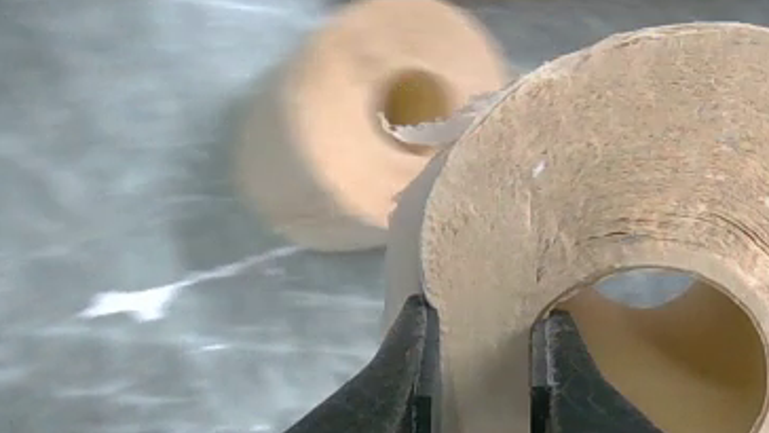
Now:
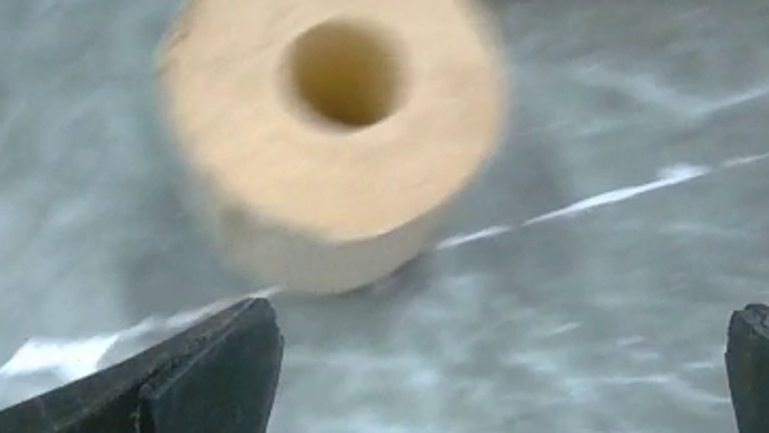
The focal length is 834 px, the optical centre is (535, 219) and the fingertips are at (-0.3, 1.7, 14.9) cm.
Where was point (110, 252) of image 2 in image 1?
[165, 215]
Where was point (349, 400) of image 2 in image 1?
[354, 332]
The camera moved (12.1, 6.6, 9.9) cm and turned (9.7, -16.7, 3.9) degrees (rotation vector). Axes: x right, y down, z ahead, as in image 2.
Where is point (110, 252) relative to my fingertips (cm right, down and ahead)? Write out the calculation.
Match in image 1: (165, 215)
Lens distortion: small
With the camera's turn undone = (165, 215) rotated by (-9.7, 16.7, -3.9) degrees = (431, 369)
Parallax in x = 431 - 110 = 321 px
Pixels from centre = 431 - 535 = -104 px
Depth = (focal length · move right - pixels from centre · move ahead) / parallax = (834 · 12.1 - (-104) · 9.9) / 321 = (10091.4 - (-1029.6)) / 321 = 11121 / 321 = 34.6 cm
Right of the camera ≈ -17.8 cm
Down from the camera ≈ 1.4 cm
Offset = (right, down, depth) - fingertips = (-17.8, 1.4, 34.6) - (-0.3, 1.7, 14.9) = (-17.5, -0.3, 19.7) cm
Would the fingertips close on that exact spot? no
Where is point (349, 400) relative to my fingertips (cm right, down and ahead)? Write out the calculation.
Match in image 1: (354, 332)
Lens distortion: small
With the camera's turn undone = (354, 332) rotated by (-9.7, 16.7, -3.9) degrees = (611, 482)
Parallax in x = 611 - 349 = 262 px
Pixels from centre = 611 - 535 = 76 px
Depth = (focal length · move right - pixels from centre · move ahead) / parallax = (834 · 12.1 - 76 · 9.9) / 262 = (10091.4 - 752.4) / 262 = 9339 / 262 = 35.6 cm
Right of the camera = (x - centre x) · depth / focal length = (349 - 535) · 35.6 / 834 = -7.9 cm
Down from the camera = (y - centre y) · depth / focal length = (400 - 219) · 35.6 / 834 = 7.7 cm
Offset = (right, down, depth) - fingertips = (-7.9, 7.7, 35.6) - (-0.3, 1.7, 14.9) = (-7.6, 6.0, 20.7) cm
Would the fingertips close on that exact spot? no
